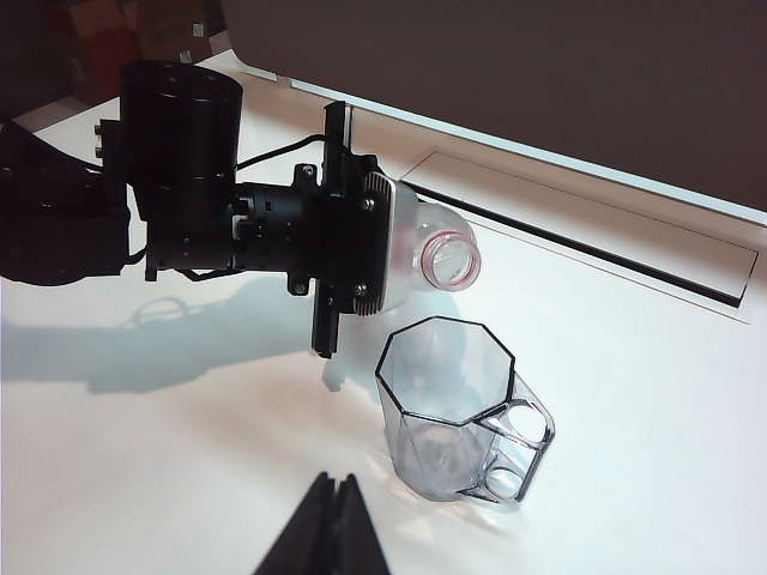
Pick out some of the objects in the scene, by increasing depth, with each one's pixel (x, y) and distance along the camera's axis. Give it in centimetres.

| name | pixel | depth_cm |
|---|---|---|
| clear plastic mug | [424, 443] | 31.2 |
| cardboard box | [95, 41] | 245.6 |
| cardboard box | [174, 30] | 265.9 |

